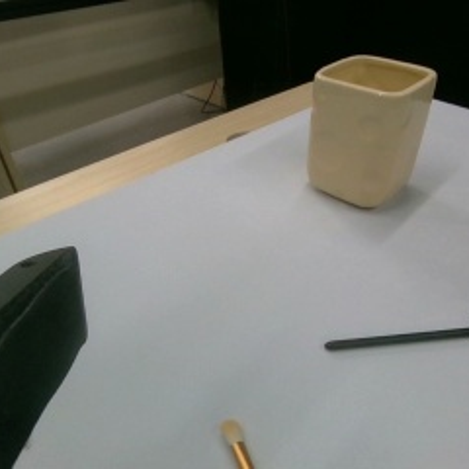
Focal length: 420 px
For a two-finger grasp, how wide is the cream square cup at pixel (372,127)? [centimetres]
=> The cream square cup at pixel (372,127): about 9.6 cm.
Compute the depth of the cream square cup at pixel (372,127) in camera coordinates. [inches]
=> 13.2 in.
